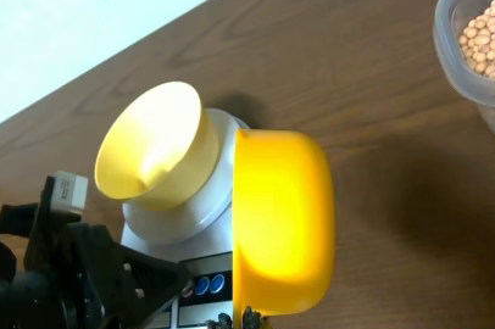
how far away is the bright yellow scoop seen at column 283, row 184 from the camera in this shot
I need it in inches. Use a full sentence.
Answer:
From where the picture was taken, the bright yellow scoop seen at column 283, row 184 is about 4.4 inches away.
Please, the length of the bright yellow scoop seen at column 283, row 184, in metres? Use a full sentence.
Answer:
The maximum extent of the bright yellow scoop seen at column 283, row 184 is roughly 0.055 metres.
